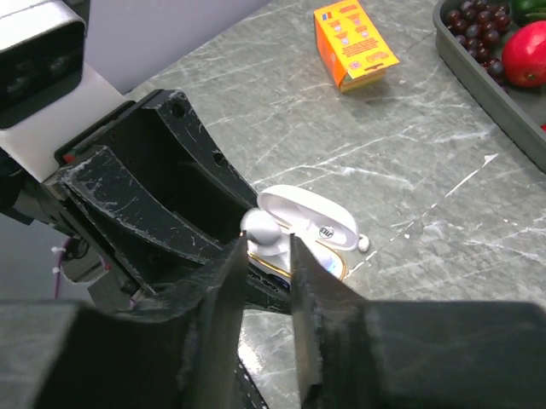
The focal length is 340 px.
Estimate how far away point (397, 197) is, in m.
0.449
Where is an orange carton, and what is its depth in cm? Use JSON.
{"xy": [357, 55], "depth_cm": 47.6}
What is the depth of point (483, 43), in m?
0.481
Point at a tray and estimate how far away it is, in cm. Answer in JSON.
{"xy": [518, 111], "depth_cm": 40.5}
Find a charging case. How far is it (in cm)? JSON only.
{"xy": [304, 213], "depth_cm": 16.1}
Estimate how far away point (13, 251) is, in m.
0.515
